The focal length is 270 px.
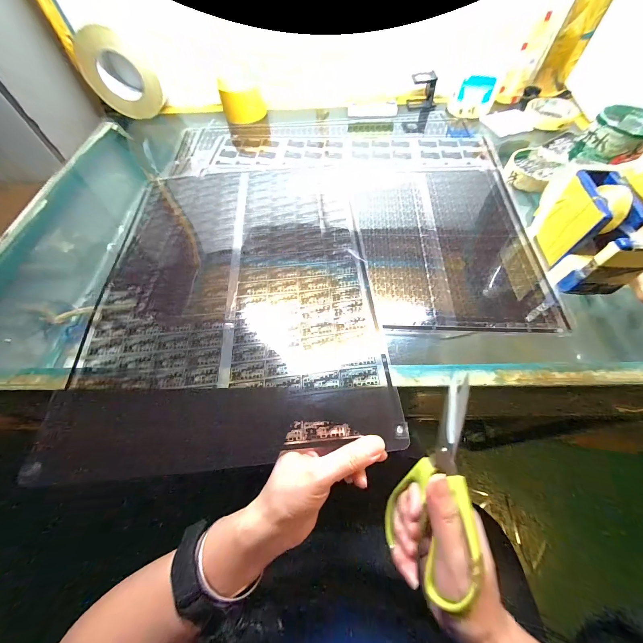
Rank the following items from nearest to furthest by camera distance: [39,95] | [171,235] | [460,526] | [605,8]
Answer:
[460,526]
[171,235]
[605,8]
[39,95]

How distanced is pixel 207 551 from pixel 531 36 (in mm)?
889

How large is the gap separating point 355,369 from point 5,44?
1.029 metres

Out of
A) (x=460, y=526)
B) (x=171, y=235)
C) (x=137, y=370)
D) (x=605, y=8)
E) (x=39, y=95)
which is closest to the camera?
(x=460, y=526)

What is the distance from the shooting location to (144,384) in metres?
0.285

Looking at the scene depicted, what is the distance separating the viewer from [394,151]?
1.584ft

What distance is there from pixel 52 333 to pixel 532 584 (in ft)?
4.413

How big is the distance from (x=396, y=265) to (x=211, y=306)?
23.4 cm

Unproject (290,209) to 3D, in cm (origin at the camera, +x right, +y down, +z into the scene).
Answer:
(-4.7, -16.9, 40.9)

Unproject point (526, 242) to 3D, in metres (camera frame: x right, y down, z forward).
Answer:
(0.273, -0.105, 0.361)

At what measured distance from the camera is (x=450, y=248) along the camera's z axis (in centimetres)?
35.6

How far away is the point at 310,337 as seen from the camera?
295 millimetres

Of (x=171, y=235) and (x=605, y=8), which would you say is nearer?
(x=171, y=235)

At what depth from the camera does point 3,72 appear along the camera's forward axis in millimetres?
607

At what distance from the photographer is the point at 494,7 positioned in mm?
504

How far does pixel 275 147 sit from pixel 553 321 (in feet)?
1.699

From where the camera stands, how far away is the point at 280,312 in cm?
31.7

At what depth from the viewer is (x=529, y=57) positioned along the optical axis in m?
0.507

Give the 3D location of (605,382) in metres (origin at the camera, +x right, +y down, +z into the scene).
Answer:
(0.286, 0.061, 0.273)

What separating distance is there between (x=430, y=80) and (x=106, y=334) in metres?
0.705

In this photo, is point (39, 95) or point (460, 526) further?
point (39, 95)

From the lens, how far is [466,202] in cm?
40.6

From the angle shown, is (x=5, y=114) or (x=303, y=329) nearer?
(x=303, y=329)
